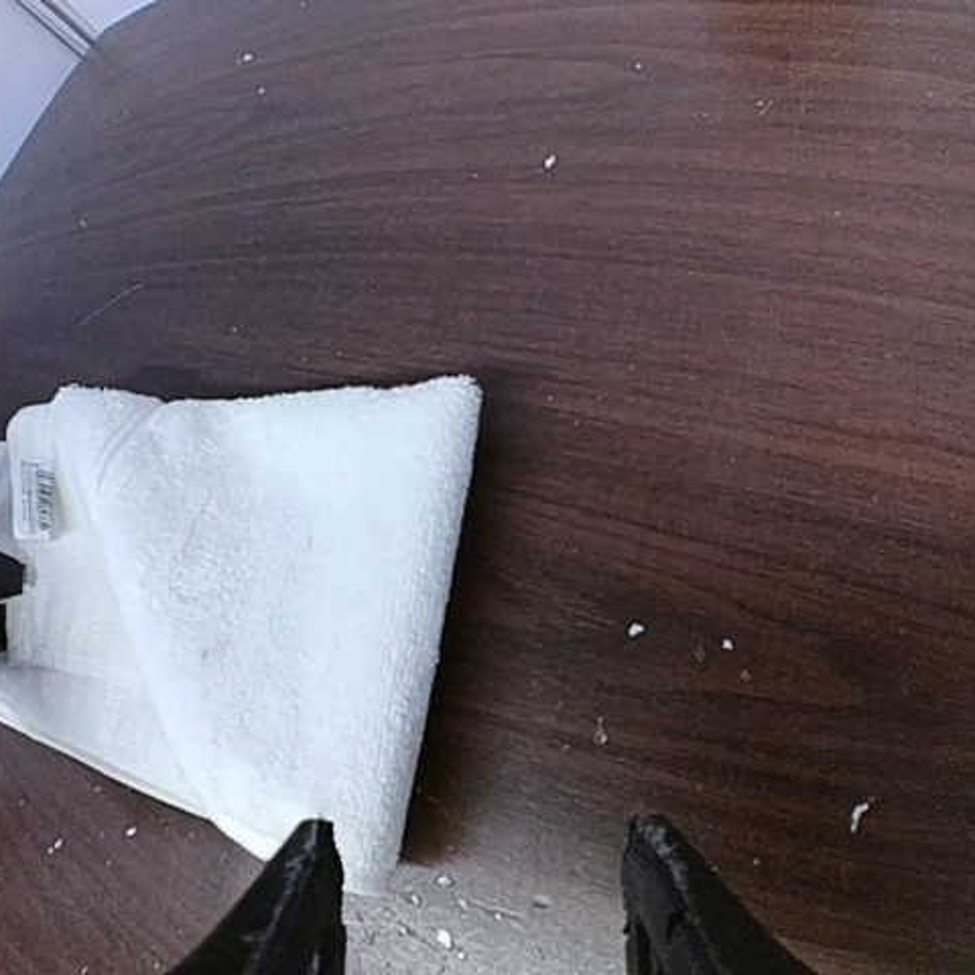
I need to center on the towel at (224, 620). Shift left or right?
Left!
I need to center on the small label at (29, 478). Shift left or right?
Left!
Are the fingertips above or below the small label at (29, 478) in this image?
In the image, the fingertips are below the small label at (29, 478).
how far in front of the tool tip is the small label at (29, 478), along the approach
It's 146mm.
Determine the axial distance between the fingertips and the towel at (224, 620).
Looks like 75mm.
